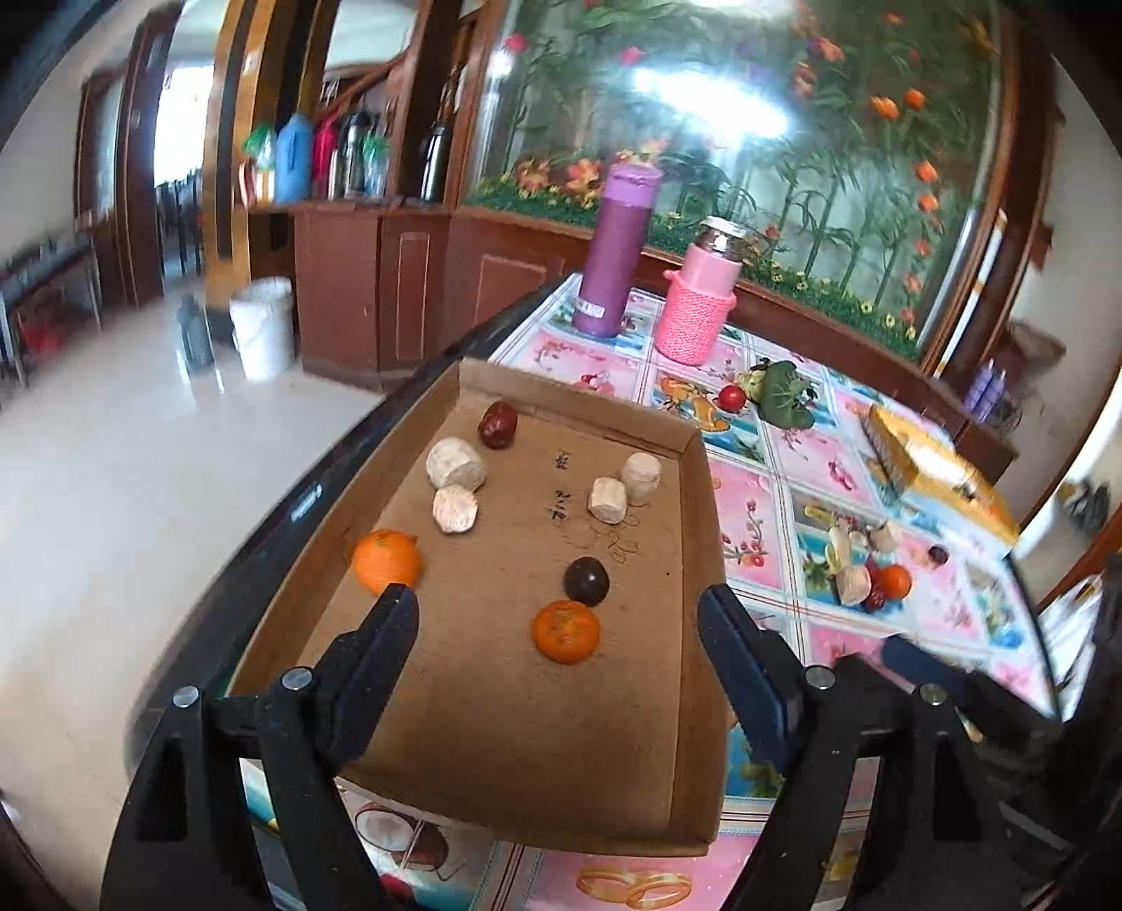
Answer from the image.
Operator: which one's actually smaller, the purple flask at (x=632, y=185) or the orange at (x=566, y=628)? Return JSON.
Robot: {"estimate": "orange"}
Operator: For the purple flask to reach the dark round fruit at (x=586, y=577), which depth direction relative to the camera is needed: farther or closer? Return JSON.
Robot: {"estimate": "closer"}
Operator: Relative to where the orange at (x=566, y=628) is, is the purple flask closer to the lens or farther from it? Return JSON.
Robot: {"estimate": "farther"}
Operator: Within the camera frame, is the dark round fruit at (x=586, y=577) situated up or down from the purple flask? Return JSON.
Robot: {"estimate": "down"}
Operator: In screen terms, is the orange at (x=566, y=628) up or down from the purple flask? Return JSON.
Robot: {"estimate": "down"}
